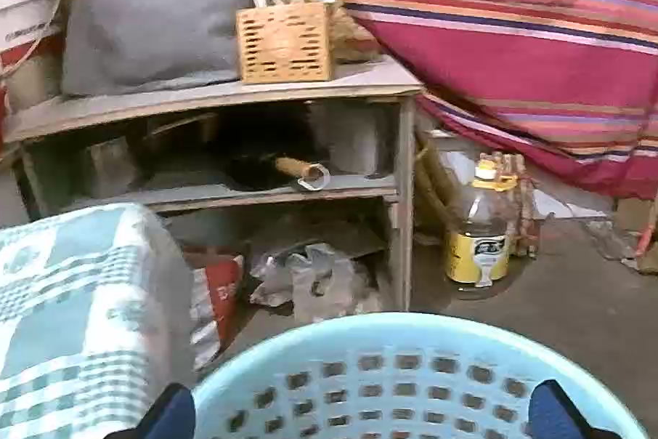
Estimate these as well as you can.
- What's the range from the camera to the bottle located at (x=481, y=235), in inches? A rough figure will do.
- About 40 in
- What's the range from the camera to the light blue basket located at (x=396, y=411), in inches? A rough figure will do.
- About 12 in
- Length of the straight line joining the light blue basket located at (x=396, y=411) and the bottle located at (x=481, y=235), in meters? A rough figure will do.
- About 0.77 m
